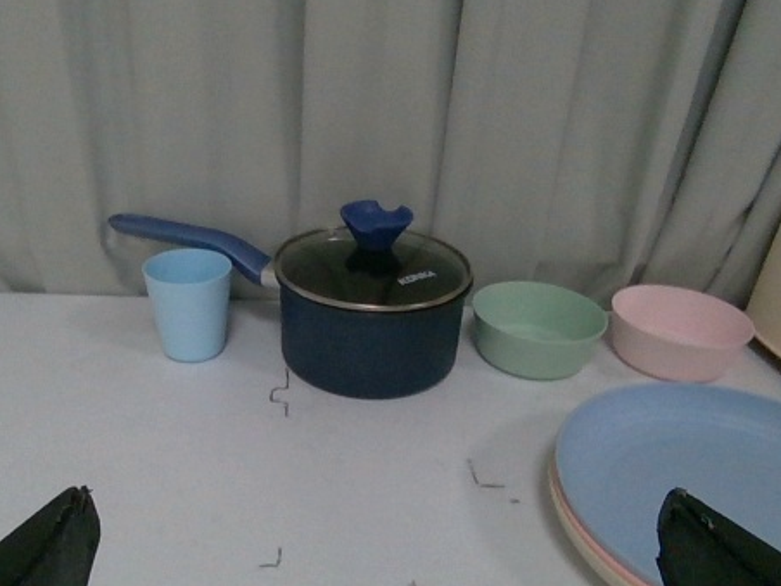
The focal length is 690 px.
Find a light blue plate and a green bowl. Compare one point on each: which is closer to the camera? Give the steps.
Light blue plate: pixel (771, 464), depth ≈ 49.6 cm
Green bowl: pixel (539, 346), depth ≈ 58.0 cm
Depths: 49.6 < 58.0
Closer: light blue plate
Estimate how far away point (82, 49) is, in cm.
57.8
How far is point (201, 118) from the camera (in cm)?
60.3
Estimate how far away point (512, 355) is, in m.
0.600
